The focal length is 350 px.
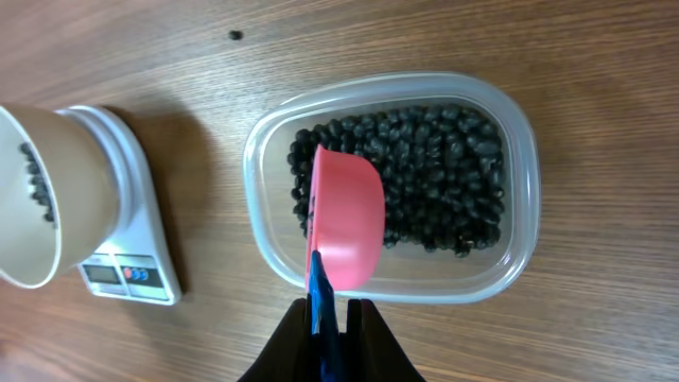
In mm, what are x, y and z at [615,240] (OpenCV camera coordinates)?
(168, 30, 205)

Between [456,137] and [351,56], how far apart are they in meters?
0.103

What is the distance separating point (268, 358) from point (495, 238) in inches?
6.21

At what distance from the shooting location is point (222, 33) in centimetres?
28.5

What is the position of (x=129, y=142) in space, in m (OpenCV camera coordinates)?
(-0.202, -0.047, 0.334)

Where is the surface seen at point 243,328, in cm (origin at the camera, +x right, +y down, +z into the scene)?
(-9.5, 14.2, 35.3)

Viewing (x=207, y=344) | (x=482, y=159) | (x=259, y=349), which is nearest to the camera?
(x=482, y=159)

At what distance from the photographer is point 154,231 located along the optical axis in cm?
34.6

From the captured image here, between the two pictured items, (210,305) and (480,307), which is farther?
(210,305)

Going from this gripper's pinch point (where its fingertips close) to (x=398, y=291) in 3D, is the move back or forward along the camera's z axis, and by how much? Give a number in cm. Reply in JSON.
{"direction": "forward", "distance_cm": 9.7}

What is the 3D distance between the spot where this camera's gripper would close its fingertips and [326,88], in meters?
0.127

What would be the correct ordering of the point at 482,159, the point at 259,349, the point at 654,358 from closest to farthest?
the point at 482,159 → the point at 654,358 → the point at 259,349

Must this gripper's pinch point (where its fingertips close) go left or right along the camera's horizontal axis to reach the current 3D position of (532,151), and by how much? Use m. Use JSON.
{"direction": "right", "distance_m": 0.086}

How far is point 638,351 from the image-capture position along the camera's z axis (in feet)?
0.699

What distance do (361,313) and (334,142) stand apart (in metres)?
0.157

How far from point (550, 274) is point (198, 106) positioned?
0.309 metres

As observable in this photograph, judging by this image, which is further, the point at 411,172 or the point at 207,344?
the point at 207,344

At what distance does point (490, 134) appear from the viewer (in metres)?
0.178

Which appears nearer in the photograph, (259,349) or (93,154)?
(93,154)

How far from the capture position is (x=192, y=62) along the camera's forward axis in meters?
0.305

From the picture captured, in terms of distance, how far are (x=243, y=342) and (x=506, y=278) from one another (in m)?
0.288

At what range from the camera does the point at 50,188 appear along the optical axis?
0.839ft

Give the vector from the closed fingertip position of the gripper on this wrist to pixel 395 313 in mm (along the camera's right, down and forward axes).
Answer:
(48, 64, 182)

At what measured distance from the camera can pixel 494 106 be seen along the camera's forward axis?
0.496 feet

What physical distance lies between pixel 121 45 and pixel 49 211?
0.629ft

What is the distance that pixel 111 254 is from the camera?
0.380 m

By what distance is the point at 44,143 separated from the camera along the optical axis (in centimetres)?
26.1
